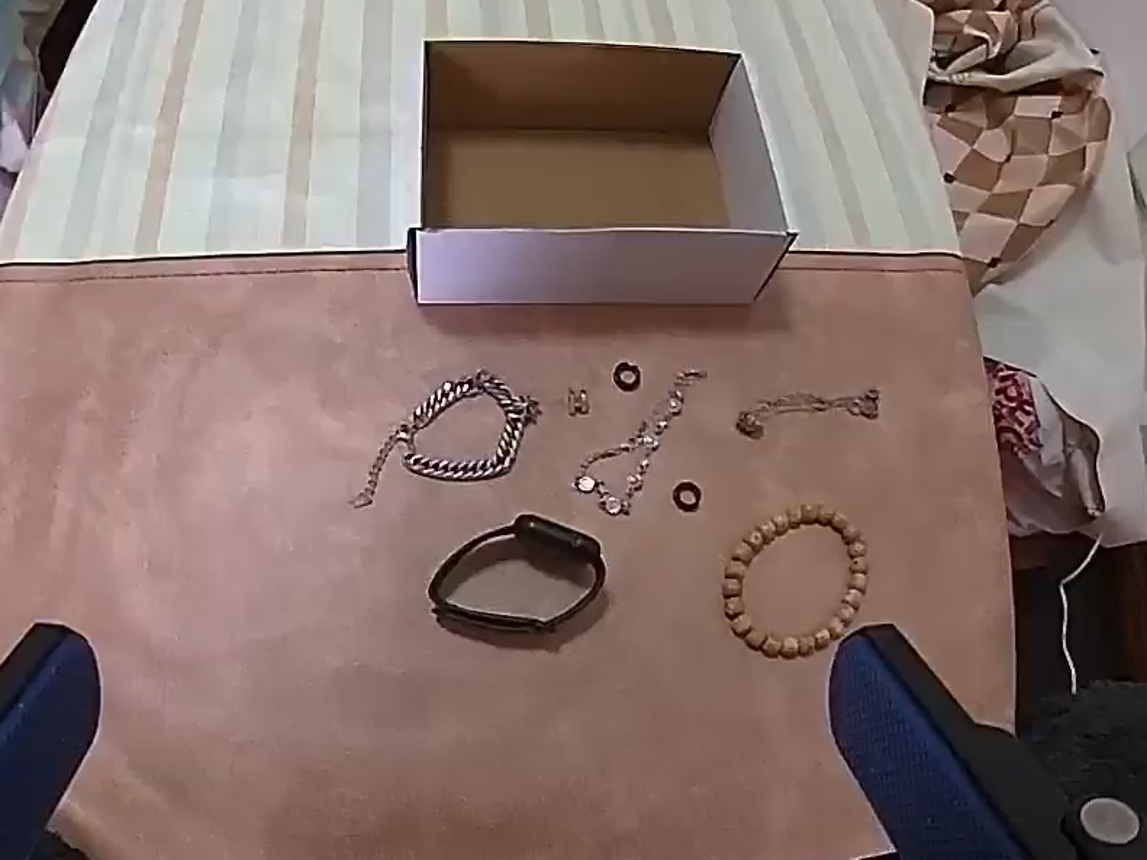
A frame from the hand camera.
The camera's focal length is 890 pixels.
### Can you tell me if the black wristband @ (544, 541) is too wide for a gripper that opens to 3 cm? Return a boolean.
true

### The black wristband doesn't move. Which direction in the frame, up or down, does the white cardboard box @ (577, 168) have to travel to reach it?
down

